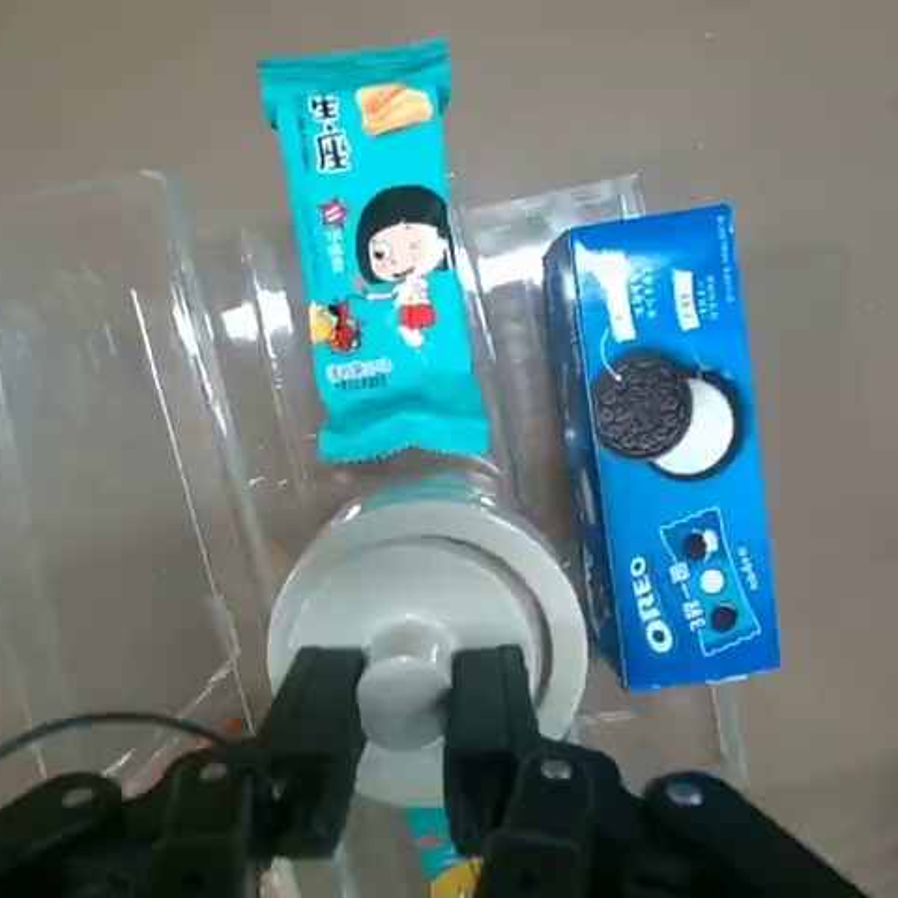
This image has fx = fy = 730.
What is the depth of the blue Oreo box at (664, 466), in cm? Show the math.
True size ~ 17.3 cm
Edges: (633, 218), (692, 681)
Size in the image = sqrt((692 - 633)**2 + (681 - 218)**2) = 467 px
Distance = focal length * true size / size in the image = 730 * 17.3 / 467 = 27.0 cm
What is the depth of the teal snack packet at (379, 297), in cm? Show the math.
True size ~ 12.0 cm
Edges: (352, 52), (397, 452)
Size in the image = sqrt((397 - 352)**2 + (452 - 52)**2) = 403 px
Distance = focal length * true size / size in the image = 730 * 12.0 / 403 = 21.7 cm
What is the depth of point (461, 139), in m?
0.333
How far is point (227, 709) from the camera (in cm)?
35.5
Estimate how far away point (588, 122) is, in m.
0.335
